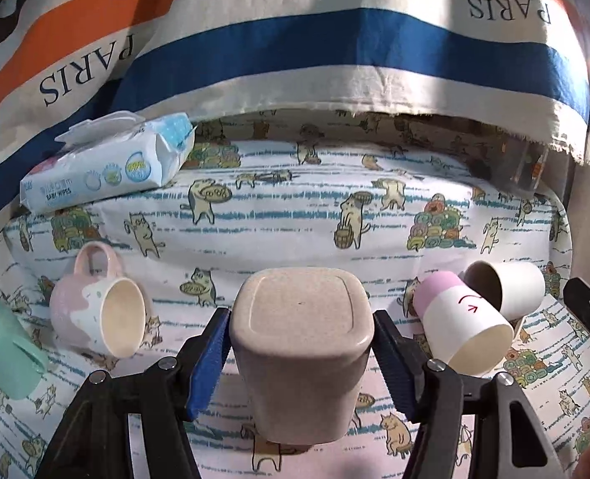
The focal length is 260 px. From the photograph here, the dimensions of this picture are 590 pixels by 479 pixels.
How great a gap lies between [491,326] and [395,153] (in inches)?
9.41

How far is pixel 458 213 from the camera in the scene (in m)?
0.24

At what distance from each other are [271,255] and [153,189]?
129 millimetres

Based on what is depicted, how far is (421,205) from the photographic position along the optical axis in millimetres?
230

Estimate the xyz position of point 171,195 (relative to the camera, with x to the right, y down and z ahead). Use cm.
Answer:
(-10.8, -3.9, 20.6)

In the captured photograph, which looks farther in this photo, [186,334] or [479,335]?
[186,334]

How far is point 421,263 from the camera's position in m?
0.26

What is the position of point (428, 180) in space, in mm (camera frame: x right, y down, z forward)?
(143, -65, 245)

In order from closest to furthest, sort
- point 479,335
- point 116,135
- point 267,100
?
1. point 479,335
2. point 116,135
3. point 267,100

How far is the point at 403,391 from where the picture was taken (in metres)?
0.07

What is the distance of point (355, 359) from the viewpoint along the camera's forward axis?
91 millimetres

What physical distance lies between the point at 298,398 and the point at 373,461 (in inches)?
4.44

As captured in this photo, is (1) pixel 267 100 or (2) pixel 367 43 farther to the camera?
(1) pixel 267 100

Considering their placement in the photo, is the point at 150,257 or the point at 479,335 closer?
the point at 479,335

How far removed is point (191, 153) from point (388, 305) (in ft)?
0.99

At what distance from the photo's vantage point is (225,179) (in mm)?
218

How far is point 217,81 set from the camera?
230mm

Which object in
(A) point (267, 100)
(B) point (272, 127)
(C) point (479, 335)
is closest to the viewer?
(C) point (479, 335)

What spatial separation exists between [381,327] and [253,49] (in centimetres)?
26.9

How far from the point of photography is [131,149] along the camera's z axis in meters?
0.17

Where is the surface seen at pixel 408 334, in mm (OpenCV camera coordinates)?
(126, 104, 250)

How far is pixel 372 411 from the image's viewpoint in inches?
6.79

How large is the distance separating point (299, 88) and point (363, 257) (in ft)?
0.60
